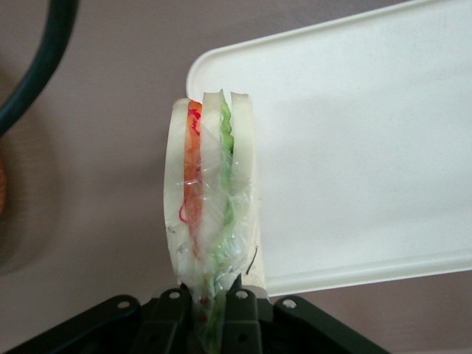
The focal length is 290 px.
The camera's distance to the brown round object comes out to 12.2 inches.
